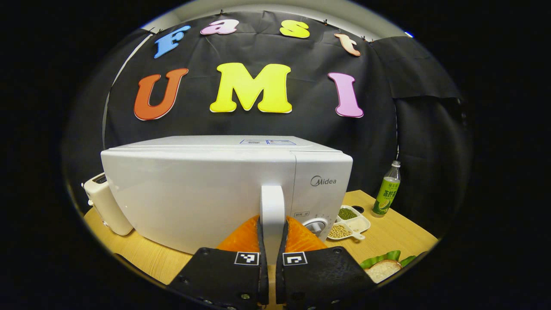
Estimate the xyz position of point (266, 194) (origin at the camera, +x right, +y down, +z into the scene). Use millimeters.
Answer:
(-7, 39, 122)

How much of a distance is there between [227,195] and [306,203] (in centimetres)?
8.6

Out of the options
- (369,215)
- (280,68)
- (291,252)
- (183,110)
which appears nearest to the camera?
(291,252)

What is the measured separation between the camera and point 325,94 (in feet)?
1.799

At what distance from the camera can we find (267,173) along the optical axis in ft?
0.423

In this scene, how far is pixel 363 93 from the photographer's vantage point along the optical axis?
0.540m

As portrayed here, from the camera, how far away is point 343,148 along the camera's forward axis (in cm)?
58.9

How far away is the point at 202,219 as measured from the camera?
0.433 ft

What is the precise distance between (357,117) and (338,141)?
18.2 centimetres

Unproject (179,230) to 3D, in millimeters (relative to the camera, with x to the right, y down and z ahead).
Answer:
(-132, 115, 133)

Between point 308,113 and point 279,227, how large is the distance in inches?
21.77

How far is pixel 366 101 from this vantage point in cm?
54.6

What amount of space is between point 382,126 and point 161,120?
1079 millimetres

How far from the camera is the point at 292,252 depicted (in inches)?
2.83

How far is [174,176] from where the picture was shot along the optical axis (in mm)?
116

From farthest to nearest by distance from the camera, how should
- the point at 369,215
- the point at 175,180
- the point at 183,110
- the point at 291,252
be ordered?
the point at 183,110 → the point at 369,215 → the point at 175,180 → the point at 291,252

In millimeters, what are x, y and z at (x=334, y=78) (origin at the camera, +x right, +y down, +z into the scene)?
(300, -447, 535)

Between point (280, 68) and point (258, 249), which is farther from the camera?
point (280, 68)

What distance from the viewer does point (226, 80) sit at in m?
0.477

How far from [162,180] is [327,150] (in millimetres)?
200

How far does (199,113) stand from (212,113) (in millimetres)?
58

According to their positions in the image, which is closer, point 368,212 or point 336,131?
point 368,212
